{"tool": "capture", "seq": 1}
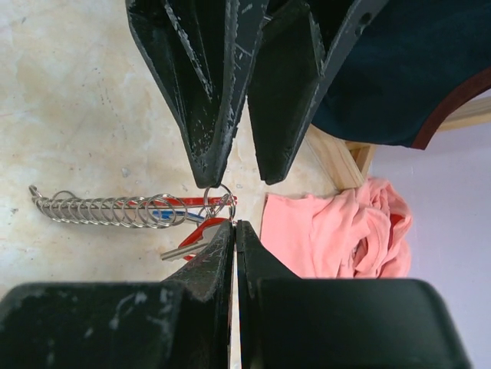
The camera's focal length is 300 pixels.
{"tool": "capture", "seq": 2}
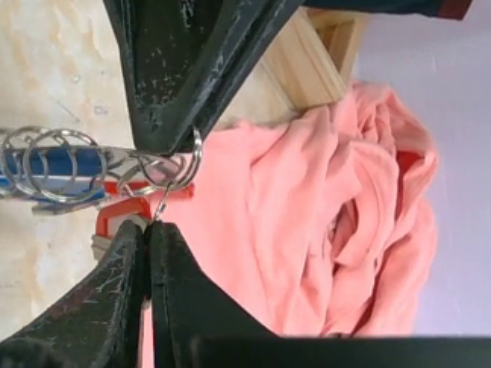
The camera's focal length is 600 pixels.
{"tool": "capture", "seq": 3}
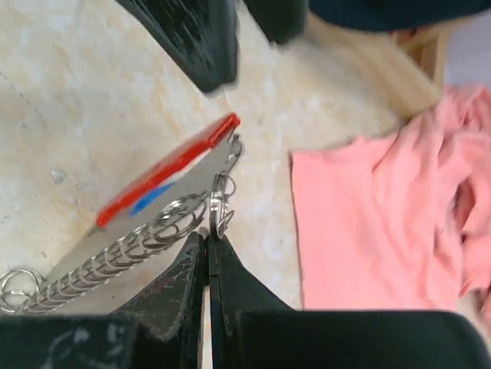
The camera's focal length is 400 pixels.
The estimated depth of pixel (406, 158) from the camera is forty-two centimetres.
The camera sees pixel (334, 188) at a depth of thirty-seven centimetres.
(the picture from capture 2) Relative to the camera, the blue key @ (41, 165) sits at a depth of sixteen centimetres.
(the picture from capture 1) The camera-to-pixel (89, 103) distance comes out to twenty-six centimetres.
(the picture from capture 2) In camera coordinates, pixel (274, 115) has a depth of fifty-three centimetres.
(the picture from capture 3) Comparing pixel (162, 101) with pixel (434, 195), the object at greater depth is pixel (434, 195).
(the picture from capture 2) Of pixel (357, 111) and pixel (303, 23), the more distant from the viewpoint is pixel (357, 111).
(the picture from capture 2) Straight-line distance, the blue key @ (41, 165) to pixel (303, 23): thirty-five centimetres.
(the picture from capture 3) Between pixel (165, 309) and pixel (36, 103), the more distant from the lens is pixel (36, 103).
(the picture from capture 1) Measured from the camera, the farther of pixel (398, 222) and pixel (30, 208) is pixel (398, 222).
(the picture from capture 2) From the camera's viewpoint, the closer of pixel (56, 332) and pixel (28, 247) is pixel (56, 332).
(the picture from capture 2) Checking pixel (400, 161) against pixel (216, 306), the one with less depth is pixel (216, 306).
